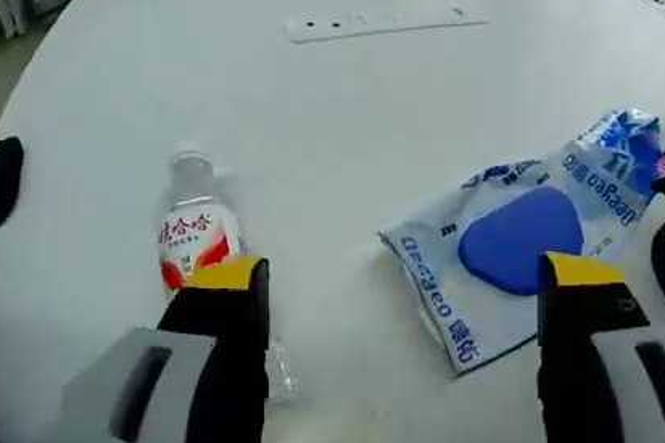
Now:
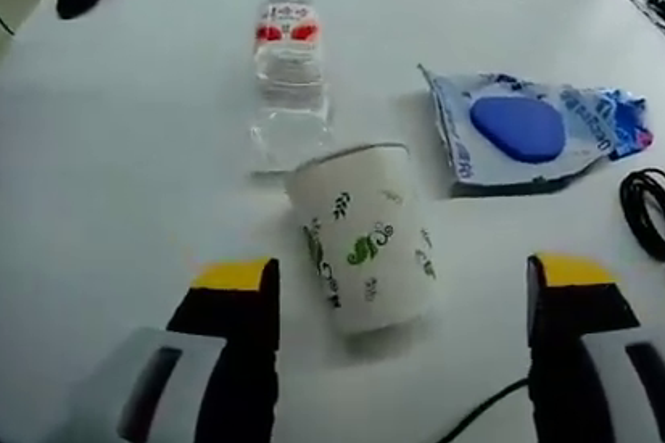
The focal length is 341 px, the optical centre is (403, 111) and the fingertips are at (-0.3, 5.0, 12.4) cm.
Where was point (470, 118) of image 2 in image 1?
[461, 260]
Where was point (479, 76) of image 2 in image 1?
[461, 189]
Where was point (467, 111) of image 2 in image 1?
[455, 254]
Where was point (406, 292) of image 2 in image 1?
out of view
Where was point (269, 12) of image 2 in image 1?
[164, 231]
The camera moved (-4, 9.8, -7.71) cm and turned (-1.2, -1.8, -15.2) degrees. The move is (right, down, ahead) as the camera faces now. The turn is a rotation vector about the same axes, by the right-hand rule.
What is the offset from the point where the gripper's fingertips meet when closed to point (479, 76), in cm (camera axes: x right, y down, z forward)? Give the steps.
Match in image 1: (461, 189)
Lens distortion: small
With the camera's turn undone = (461, 189) rotated by (1.2, 1.8, 15.2) degrees = (450, 196)
Parallax in y = 196 - 76 = 120 px
Pixels from centre = 196 - 111 = 85 px
Depth = (focal length * move down - pixels from centre * move ahead) / parallax = (341 * 9.8 - 85 * (-7.71)) / 120 = (3341.8 - (-655.35)) / 120 = 3997.15 / 120 = 33.3 cm
Right of the camera = (x - centre x) * depth / focal length = (479 - 403) * 33.3 / 341 = 7.4 cm
Down from the camera = (y - centre y) * depth / focal length = (76 - 111) * 33.3 / 341 = -3.4 cm
Offset = (right, down, depth) - fingertips = (7.4, -3.4, 33.3) - (-0.3, 5.0, 12.4) = (7.7, -8.4, 20.9) cm
If I closed now, would that point be between the fingertips? no
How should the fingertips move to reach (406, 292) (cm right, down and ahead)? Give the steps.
Match in image 1: out of view, so can't triangulate
Depth by eye: about 13.0 cm
Right of the camera: about 0.1 cm
Down from the camera: about 7.7 cm
Offset = (right, down, depth) - fingertips = (0.1, 7.7, 13.0) - (-0.3, 5.0, 12.4) = (0.4, 2.7, 0.6) cm
If I closed now, would that point be between the fingertips? no
